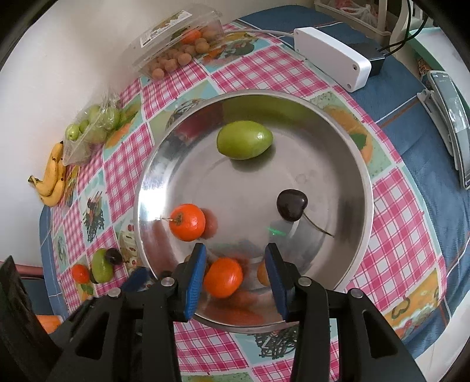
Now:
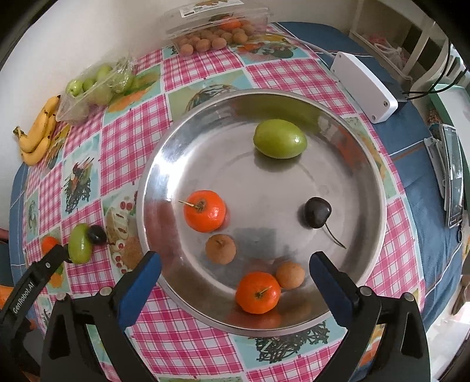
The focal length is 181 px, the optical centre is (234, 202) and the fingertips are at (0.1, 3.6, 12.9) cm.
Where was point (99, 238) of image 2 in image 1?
[115, 258]
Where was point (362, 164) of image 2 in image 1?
[336, 141]
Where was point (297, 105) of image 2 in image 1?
[256, 101]
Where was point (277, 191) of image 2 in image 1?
[253, 190]
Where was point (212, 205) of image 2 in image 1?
[189, 216]
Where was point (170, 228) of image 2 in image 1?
[165, 242]
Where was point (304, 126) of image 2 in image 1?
[271, 118]
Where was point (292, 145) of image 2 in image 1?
[255, 142]
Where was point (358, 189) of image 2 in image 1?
[336, 170]
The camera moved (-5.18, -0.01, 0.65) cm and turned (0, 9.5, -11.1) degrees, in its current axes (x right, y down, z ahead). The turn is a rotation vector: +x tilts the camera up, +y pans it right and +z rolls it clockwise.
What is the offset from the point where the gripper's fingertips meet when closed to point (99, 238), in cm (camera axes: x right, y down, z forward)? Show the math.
In image 1: (115, 258)
Lens distortion: too large to triangulate
Depth: about 16.9 cm
Right of the camera: about -16.2 cm
Down from the camera: about 4.3 cm
From the fingertips = (right, down, depth) - fingertips = (-16.2, 4.3, 16.9) - (0.1, 3.6, 12.9) = (-16.3, 0.7, 4.0) cm
Between the fingers? no
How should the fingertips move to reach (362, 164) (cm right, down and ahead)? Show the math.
In image 1: (336, 141)
Lens distortion: too large to triangulate
Depth: about 14.4 cm
Right of the camera: about 12.8 cm
Down from the camera: about -3.8 cm
From the fingertips = (right, down, depth) - fingertips = (12.8, -3.8, 14.4) - (0.1, 3.6, 12.9) = (12.7, -7.4, 1.5) cm
Between the fingers? no
